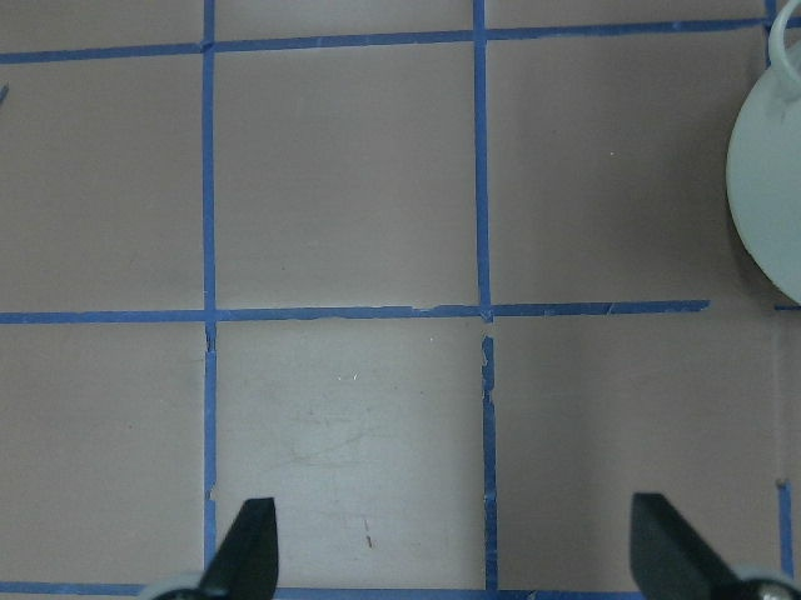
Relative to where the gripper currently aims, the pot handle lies 10.5 inches to the right and 8.1 inches up.
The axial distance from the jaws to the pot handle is 11.4 inches.
